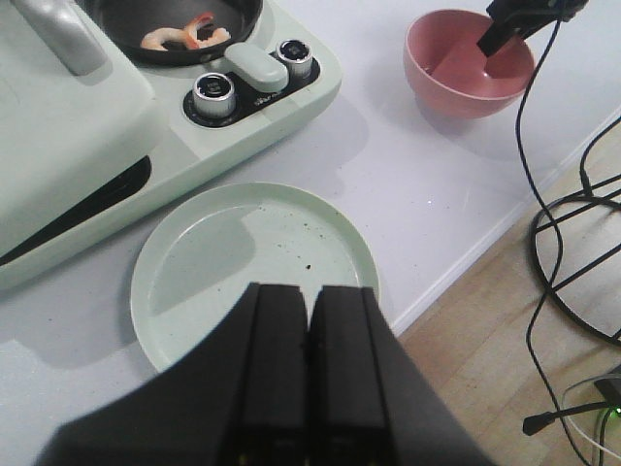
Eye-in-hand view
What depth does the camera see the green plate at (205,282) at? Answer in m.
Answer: approx. 0.372 meters
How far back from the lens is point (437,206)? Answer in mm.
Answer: approx. 448 millimeters
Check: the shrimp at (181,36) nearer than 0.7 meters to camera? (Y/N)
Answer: Y
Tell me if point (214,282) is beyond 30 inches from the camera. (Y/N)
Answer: N
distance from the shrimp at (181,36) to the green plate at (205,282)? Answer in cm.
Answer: approx. 22.8 centimeters
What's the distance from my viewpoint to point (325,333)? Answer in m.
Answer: approx. 0.093 meters
